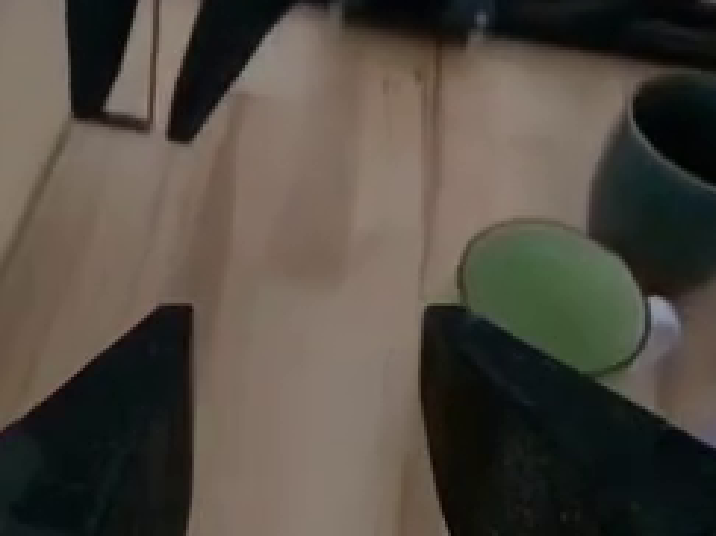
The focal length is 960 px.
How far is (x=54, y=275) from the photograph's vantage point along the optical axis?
53.4 centimetres

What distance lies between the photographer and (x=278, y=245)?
1.893 ft

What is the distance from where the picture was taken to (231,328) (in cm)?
53.4

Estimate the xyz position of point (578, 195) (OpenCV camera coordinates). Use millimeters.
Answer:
(143, -49, 649)

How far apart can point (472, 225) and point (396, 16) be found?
0.671 ft

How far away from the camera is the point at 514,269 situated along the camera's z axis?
1.506 feet

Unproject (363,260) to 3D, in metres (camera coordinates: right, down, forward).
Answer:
(0.002, -0.005, 0.582)

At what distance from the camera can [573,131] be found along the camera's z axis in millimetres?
689

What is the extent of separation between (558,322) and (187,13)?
15.77 inches

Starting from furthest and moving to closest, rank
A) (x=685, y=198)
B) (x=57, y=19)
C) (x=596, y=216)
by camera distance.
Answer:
1. (x=596, y=216)
2. (x=685, y=198)
3. (x=57, y=19)

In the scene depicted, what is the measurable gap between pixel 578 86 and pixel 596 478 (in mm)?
684

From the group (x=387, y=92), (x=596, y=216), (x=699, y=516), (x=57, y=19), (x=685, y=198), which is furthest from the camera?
(x=387, y=92)

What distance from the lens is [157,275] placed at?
547 millimetres

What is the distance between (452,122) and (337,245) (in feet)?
0.483

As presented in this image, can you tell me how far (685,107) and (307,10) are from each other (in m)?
0.299

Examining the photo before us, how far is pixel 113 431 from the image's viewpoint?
73 millimetres

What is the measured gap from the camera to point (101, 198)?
576mm

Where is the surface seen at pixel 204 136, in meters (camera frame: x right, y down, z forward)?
(-0.103, -0.087, 0.625)

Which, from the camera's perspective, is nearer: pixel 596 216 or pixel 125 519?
pixel 125 519

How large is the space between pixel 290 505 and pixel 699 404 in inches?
9.40

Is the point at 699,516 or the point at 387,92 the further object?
the point at 387,92

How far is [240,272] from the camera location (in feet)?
1.834
